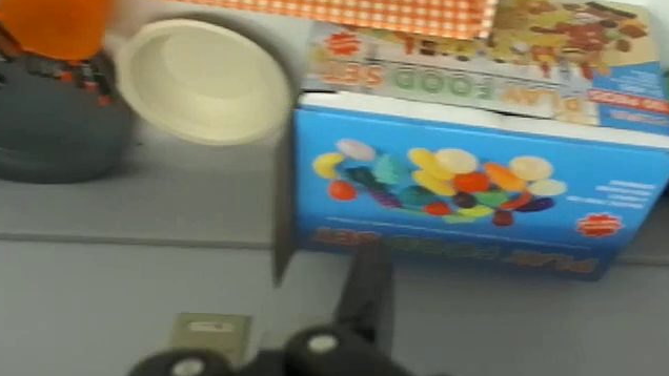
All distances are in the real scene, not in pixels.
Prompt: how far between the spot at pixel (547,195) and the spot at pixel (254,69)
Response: 30.4 cm.

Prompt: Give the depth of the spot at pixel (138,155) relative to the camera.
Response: 87.7 cm.

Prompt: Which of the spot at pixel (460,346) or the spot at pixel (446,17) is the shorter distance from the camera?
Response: The spot at pixel (446,17).

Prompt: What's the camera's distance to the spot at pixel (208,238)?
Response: 84.1 cm.

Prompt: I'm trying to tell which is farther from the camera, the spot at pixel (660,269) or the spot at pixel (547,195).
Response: The spot at pixel (660,269).

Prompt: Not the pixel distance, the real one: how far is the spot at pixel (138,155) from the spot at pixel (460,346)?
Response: 40.5 cm.

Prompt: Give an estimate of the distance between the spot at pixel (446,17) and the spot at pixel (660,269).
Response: 38.9 cm.

